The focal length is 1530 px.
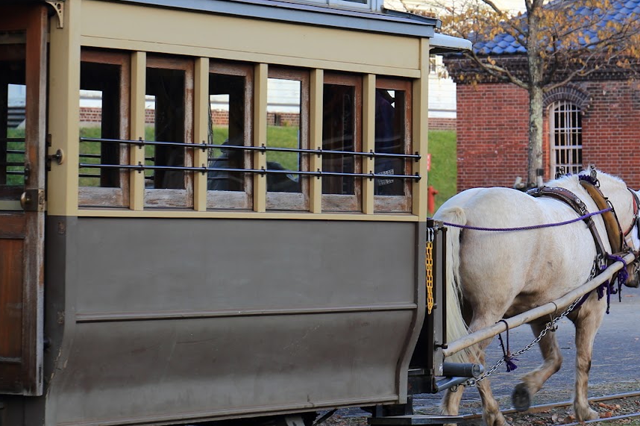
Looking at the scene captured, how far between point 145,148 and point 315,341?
155cm

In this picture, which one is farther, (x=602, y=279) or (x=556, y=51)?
(x=556, y=51)

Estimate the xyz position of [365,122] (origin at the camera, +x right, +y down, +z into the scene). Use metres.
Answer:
(0.27, -0.53, 8.89)

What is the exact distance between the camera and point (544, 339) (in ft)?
38.0

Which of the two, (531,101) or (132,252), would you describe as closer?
(132,252)

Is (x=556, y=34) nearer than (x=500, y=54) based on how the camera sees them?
Yes

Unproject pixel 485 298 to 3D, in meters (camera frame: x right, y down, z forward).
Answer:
(1.11, 0.57, 10.24)

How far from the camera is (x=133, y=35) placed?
775 cm

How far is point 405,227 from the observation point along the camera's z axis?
29.7 feet

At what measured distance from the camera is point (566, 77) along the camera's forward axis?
1136 inches

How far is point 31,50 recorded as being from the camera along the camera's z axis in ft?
24.4

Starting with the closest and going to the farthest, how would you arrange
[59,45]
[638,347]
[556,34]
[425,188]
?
[59,45] < [425,188] < [638,347] < [556,34]

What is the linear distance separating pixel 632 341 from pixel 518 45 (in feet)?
53.0

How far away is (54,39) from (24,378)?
1.64 metres

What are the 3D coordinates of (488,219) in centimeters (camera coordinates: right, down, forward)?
(113, 5, 1025)

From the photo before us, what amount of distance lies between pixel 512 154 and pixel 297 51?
2542cm

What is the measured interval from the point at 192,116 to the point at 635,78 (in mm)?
24568

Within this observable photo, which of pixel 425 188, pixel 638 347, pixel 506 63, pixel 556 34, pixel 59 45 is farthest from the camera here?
pixel 506 63

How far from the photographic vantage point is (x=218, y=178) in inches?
324

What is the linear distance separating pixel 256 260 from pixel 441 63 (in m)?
31.3

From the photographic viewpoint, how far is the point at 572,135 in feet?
107

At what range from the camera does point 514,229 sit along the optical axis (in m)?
10.3

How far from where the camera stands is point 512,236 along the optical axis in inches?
406
